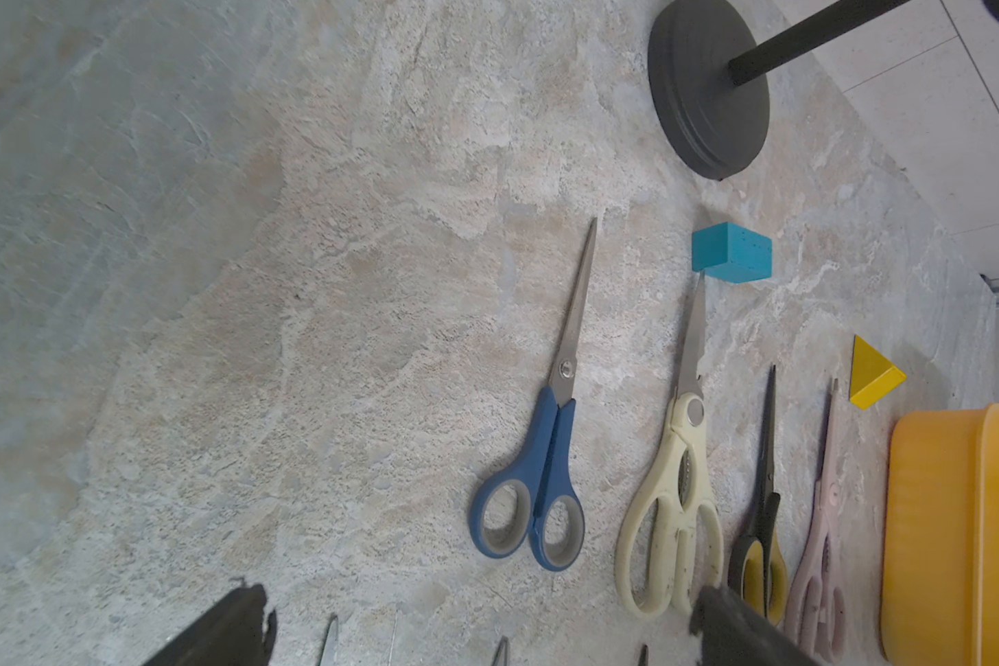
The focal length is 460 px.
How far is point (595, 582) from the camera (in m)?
0.24
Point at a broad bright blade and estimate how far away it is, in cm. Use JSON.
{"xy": [564, 364], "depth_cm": 23.4}
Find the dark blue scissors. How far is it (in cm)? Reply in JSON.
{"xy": [536, 473], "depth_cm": 21.5}
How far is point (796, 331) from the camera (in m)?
0.36
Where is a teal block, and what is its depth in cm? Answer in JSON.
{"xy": [733, 253], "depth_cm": 28.0}
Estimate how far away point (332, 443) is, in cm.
17.9
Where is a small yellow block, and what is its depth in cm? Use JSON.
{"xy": [875, 376], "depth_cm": 39.3}
